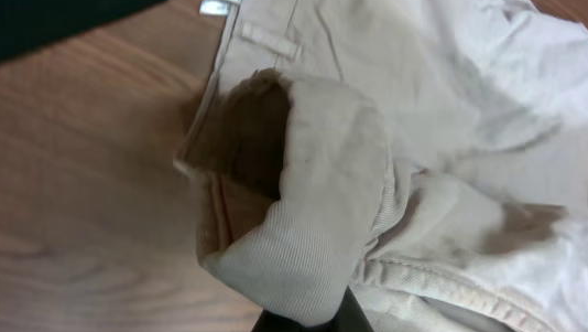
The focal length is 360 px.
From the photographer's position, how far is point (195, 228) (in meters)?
0.30

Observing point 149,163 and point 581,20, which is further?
point 581,20

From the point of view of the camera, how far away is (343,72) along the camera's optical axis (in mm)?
308

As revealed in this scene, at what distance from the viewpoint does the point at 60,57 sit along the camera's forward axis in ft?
0.85

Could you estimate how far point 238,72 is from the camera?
29.0 cm

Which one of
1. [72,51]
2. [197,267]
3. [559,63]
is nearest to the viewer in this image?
[72,51]

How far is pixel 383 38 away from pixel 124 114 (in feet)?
0.73

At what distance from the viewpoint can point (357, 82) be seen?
0.31 m

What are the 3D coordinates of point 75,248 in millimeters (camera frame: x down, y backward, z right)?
(62, -276, -163)

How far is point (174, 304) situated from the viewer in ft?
0.98

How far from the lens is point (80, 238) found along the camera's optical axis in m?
0.28

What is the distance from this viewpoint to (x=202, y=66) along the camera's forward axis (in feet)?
0.93

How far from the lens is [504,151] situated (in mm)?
356

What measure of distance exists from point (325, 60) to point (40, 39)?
0.20 m

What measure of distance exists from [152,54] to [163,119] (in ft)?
0.16

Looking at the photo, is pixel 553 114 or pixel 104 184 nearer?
pixel 104 184

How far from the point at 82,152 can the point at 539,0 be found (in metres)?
0.45

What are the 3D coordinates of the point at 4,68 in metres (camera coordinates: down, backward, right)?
(-0.066, -0.254, -0.197)

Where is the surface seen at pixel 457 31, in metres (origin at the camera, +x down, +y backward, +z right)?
(-0.126, -0.324, 0.153)

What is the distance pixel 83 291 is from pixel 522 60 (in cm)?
44.3

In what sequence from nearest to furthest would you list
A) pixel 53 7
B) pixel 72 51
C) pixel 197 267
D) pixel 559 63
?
1. pixel 53 7
2. pixel 72 51
3. pixel 197 267
4. pixel 559 63

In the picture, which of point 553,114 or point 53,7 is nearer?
point 53,7

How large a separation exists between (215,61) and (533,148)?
0.33 m
